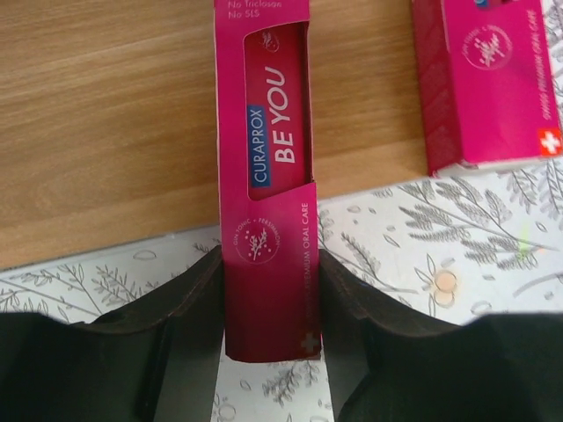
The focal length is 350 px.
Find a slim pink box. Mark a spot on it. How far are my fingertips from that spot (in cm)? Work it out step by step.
Where the fingertips would meet: at (271, 256), depth ≈ 14.9 cm
Slim pink box: at (265, 142), depth ≈ 13.6 cm
Forward = object depth - fingertip depth = 13.6 - 14.9 = -1.3 cm
Right of the fingertips ≈ -0.2 cm
Down from the fingertips ≈ -4.6 cm
Straight-line distance = sqrt(forward^2 + right^2 + down^2) = sqrt((-1.3)^2 + (-0.2)^2 + (-4.6)^2) = 4.8 cm
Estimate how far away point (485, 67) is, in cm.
12.5
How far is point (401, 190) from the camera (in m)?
0.173
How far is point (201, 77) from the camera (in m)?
0.166
